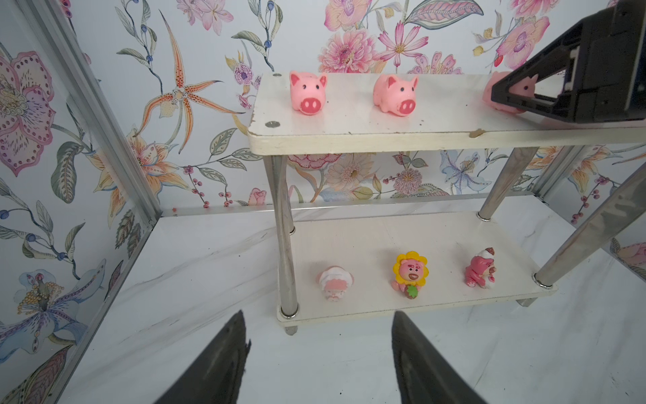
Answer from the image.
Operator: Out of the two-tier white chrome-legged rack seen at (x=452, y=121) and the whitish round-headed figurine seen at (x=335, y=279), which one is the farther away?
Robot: The more distant is the whitish round-headed figurine.
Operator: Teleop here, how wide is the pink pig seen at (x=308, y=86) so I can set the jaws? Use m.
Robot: About 0.029 metres.
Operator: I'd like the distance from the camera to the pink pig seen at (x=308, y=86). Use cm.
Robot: The depth is 18.8 centimetres.
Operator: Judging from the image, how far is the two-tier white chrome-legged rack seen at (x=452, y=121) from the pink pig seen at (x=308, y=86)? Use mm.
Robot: approx 129 millimetres
